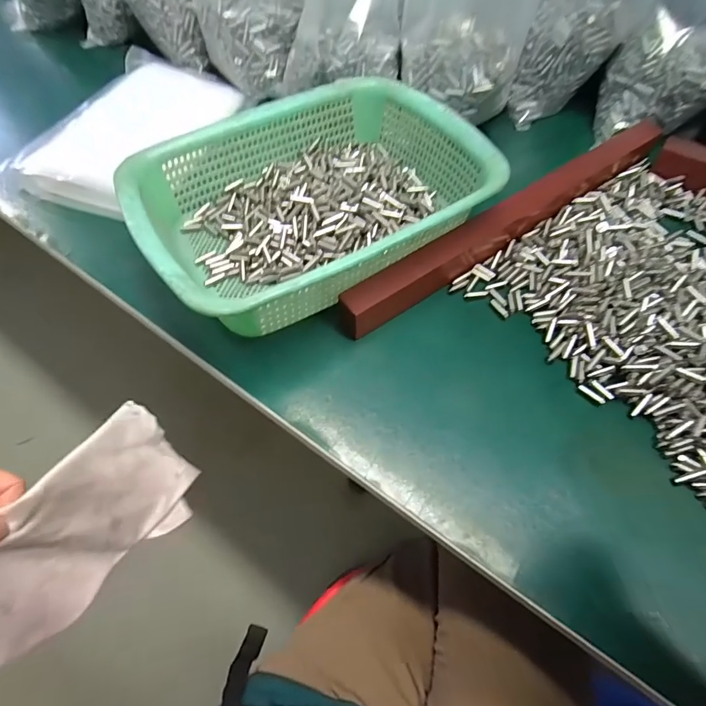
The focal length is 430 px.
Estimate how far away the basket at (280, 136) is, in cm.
39.0
